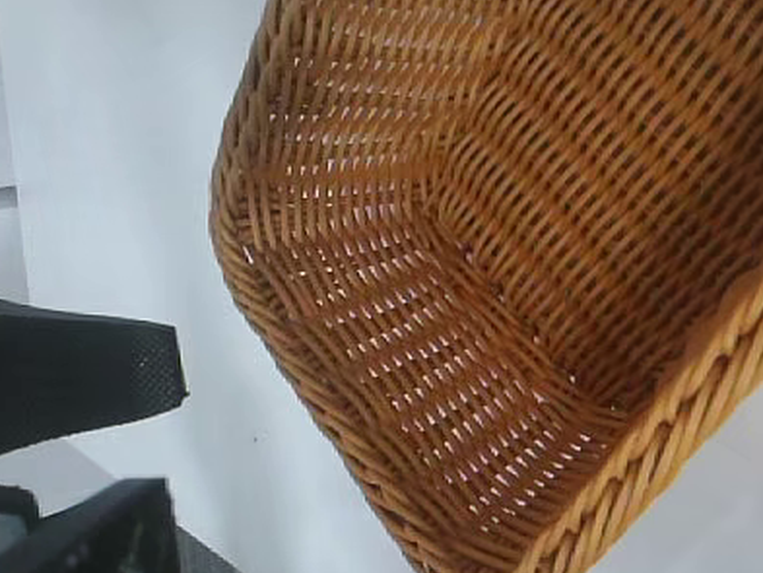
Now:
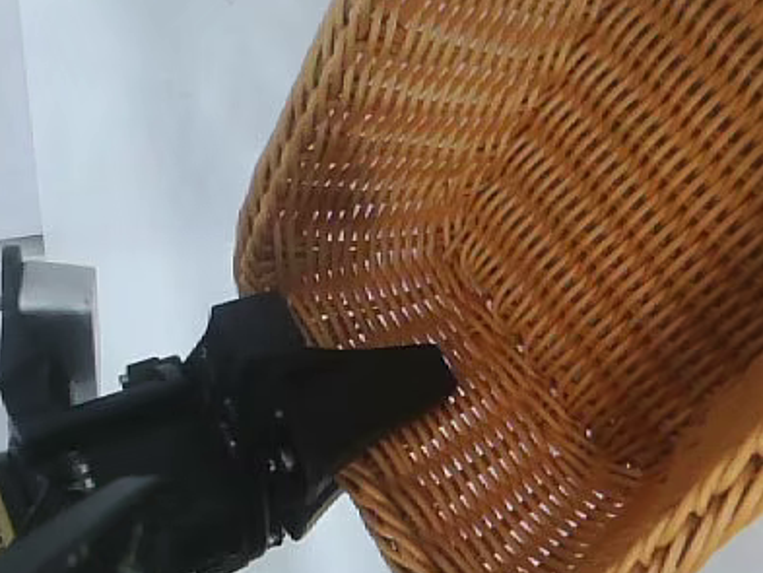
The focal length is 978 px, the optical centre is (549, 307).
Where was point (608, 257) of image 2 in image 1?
[582, 196]
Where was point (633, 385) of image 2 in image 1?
[612, 324]
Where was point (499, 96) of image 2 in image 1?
[465, 41]
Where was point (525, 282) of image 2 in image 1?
[502, 230]
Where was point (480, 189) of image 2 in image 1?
[454, 141]
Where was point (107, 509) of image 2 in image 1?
on the gripper
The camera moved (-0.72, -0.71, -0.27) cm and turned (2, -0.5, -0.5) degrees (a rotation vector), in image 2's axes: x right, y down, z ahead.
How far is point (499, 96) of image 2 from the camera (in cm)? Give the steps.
Same point in image 1: (465, 41)
Lens distortion: small
With the camera's turn undone = (465, 41) rotated by (-2, 0.5, 0.5) degrees = (476, 77)
Disparity in x = 476 − 499 = -23 px
Pixels from centre = 476 − 549 = -73 px
Depth = (focal length × move right − pixels from centre × move ahead) / disparity = (978 × (-0.72) − (-73) × (-0.27)) / (-23) = (-704.16 − 19.71) / (-23) = -723.87 / (-23) = 31.5 cm
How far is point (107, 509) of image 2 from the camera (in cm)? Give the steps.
Same point in image 1: it moves with the camera, so can't triangulate
Depth by eye ≈ 10.4 cm
